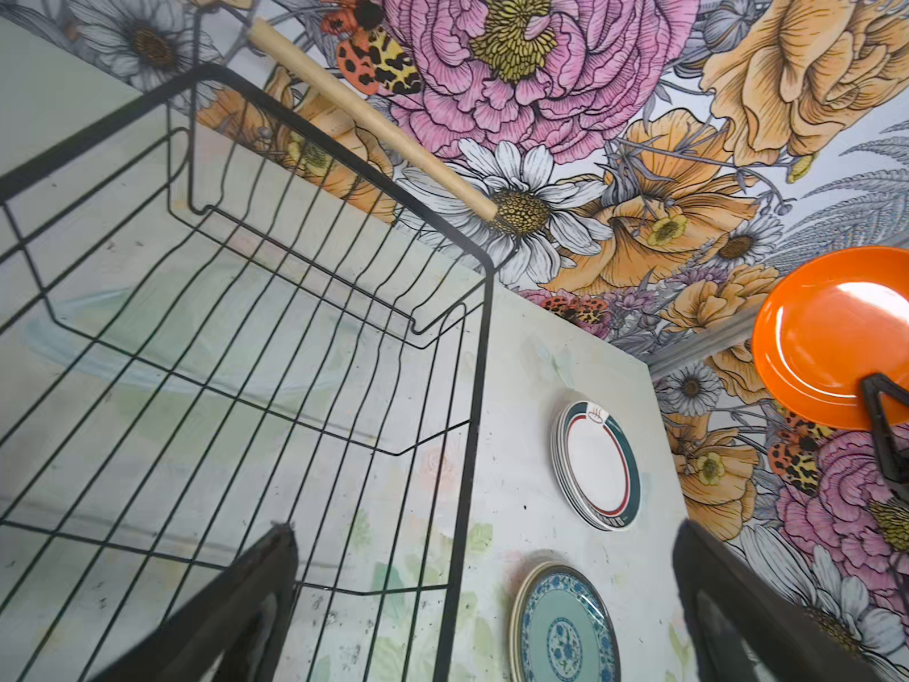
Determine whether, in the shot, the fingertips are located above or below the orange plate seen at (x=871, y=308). below
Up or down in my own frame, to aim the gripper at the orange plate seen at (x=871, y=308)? down
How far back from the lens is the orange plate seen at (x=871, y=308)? 33.4 cm
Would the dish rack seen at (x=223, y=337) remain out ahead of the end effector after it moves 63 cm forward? no
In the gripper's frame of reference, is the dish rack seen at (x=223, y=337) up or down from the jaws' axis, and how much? down: 8.6 cm
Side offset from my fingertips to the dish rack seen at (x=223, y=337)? left: 25.1 cm
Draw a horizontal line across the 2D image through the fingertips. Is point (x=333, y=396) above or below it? above
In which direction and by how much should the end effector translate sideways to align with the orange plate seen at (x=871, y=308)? right: 33.9 cm
